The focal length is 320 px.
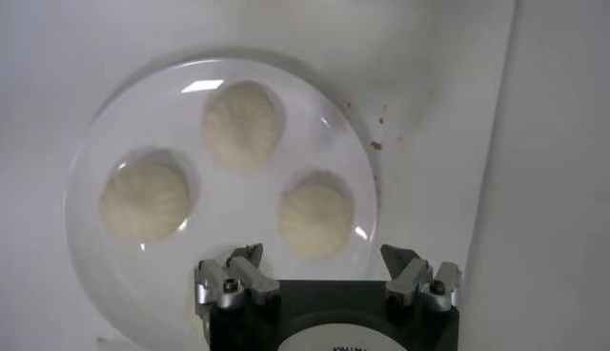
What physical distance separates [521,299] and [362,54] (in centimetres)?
32.8

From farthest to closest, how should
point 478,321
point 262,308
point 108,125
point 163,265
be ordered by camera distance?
point 478,321 > point 163,265 > point 108,125 > point 262,308

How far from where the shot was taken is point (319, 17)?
35.5 cm

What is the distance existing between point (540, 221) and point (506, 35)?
0.234 metres

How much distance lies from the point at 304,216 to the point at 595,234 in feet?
0.927

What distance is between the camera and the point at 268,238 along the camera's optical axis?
0.351 meters

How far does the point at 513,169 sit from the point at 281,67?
0.977 feet

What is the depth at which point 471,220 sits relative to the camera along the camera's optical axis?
0.399m

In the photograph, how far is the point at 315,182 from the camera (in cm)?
35.7

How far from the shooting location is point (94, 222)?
1.024ft

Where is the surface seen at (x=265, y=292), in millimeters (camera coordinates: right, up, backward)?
(-20, -52, -144)

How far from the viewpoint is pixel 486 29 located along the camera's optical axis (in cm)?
39.1

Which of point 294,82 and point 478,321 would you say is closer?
point 294,82

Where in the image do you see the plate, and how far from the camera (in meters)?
(143, 297), 0.330 meters

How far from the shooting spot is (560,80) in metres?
0.340

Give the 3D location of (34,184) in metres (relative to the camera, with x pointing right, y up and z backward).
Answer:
(-0.270, -0.005, -0.309)

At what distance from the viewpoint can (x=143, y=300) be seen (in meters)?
0.330
